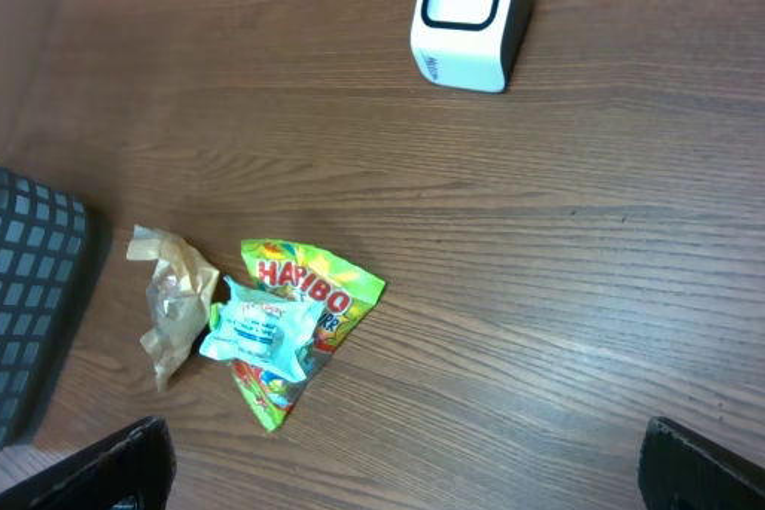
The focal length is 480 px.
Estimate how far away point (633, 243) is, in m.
0.39
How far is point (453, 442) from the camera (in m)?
0.41
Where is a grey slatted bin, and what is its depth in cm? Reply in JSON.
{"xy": [18, 238], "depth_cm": 53.8}
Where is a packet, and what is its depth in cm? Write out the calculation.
Pixel: (264, 329)
Edge pixels: (252, 363), (271, 294)
Span in the image = sqrt((271 - 252)^2 + (363 - 294)^2) = 72 px
Physical span ≈ 6.4 cm
Distance from the camera = focal length * physical span / span in the image = 480 * 6.4 / 72 = 42.7 cm
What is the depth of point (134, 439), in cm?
8.3
